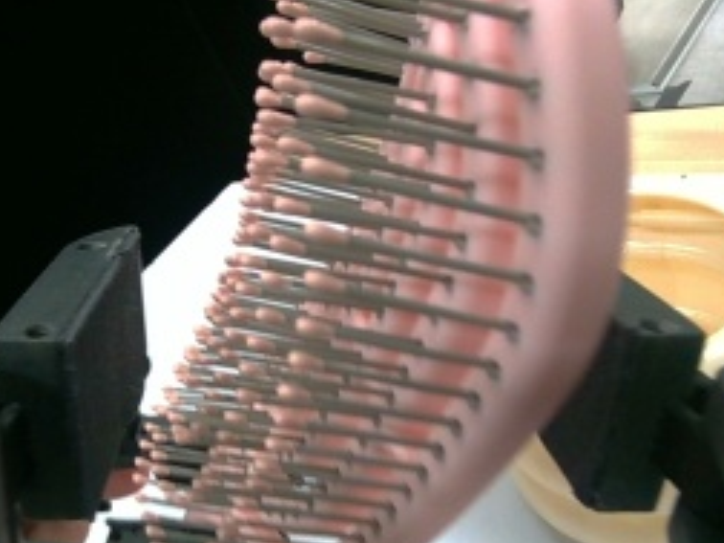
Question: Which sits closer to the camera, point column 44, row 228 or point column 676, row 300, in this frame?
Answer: point column 676, row 300

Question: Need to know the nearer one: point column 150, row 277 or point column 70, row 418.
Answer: point column 70, row 418

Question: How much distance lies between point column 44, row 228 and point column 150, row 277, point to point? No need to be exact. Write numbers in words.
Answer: sixty-seven centimetres

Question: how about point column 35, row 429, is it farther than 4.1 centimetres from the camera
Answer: yes

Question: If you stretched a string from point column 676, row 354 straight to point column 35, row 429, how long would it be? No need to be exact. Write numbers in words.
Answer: eight centimetres

